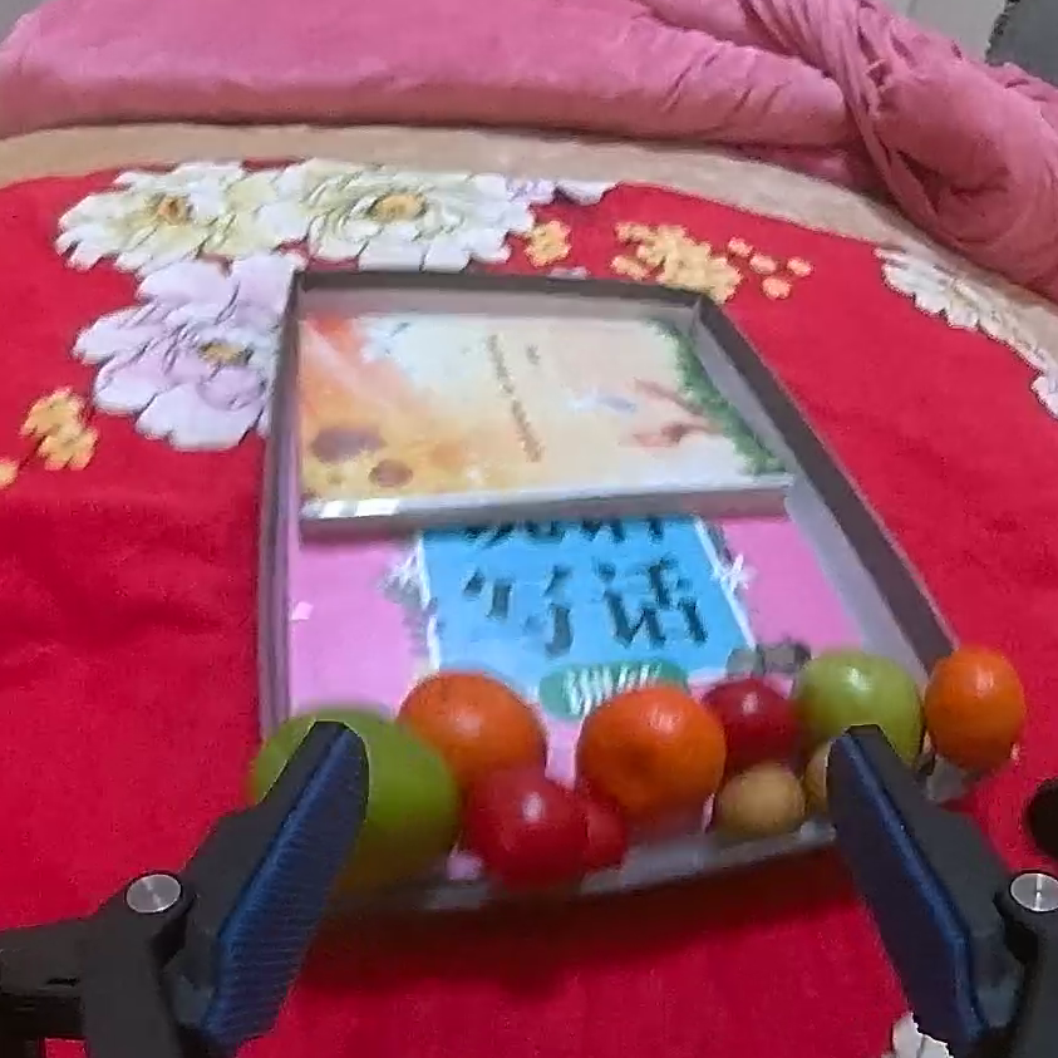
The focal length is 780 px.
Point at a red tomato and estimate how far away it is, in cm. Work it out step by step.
Location: (526, 825)
Opposite edges: (463, 828), (589, 828)
Span in the image = 589 − 463 = 126 px
Real span ≈ 2.8 cm
Depth = focal length × real span ÷ span in the image = 780 × 2.8 ÷ 126 = 17.3 cm
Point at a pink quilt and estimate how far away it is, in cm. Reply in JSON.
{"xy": [762, 54], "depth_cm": 72.8}
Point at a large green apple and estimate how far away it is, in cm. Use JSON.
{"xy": [840, 689], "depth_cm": 22.4}
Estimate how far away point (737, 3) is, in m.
0.902
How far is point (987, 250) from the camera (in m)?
0.657
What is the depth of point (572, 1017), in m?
0.172
